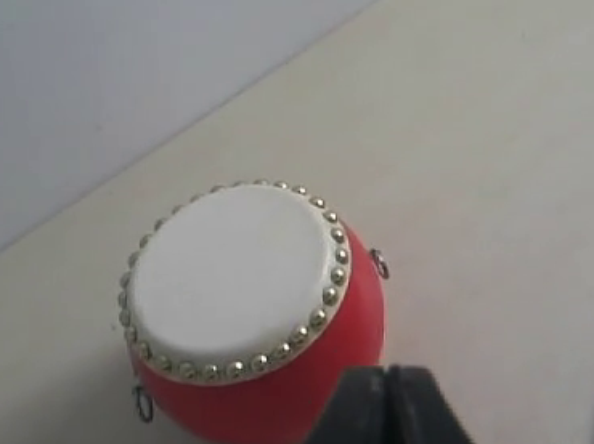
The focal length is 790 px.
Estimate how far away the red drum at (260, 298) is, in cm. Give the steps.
Physical span ≈ 13.5 cm
Endpoints: (157, 404), (339, 218)
Span in the image = √((339 − 157)² + (404 − 218)²) = 260 px
Depth = focal length × physical span ÷ span in the image = 790 × 13.5 ÷ 260 = 41.0 cm
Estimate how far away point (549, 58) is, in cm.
62.1
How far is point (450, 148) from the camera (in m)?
0.582
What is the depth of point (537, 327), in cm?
47.7
